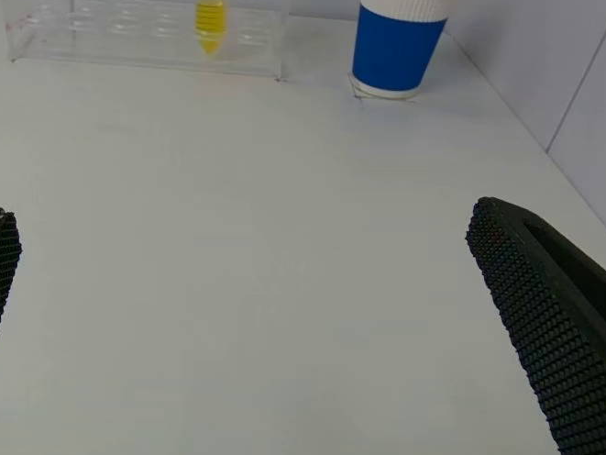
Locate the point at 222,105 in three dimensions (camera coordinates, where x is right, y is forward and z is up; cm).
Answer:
(-6.5, 47.2, 9.7)

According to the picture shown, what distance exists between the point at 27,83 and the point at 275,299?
294 millimetres

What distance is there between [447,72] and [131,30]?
295mm

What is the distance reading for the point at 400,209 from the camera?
39.1 cm

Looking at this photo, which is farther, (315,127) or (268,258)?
(315,127)

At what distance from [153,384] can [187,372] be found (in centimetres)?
1.6

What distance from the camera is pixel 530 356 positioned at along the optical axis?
108 millimetres

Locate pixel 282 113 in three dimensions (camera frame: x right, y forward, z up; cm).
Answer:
(-1.8, 47.5, 8.9)

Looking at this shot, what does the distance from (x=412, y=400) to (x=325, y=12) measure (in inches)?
20.37

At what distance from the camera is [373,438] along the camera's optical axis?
251mm

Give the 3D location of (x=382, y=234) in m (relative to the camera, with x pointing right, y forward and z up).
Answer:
(0.045, 0.368, -0.004)

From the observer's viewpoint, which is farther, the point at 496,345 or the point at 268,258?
the point at 268,258

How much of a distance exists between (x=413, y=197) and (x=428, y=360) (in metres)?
0.14

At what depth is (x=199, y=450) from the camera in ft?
0.75

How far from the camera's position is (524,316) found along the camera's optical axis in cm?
11.0

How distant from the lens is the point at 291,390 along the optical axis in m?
0.26

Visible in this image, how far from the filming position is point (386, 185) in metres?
0.41

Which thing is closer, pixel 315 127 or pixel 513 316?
pixel 513 316

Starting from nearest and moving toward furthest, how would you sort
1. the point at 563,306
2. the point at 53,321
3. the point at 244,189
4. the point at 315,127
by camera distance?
the point at 563,306 → the point at 53,321 → the point at 244,189 → the point at 315,127

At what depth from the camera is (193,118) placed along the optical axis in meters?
0.45

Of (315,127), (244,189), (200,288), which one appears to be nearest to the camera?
(200,288)

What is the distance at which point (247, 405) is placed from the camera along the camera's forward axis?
0.25 m

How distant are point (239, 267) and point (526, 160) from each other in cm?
25.6
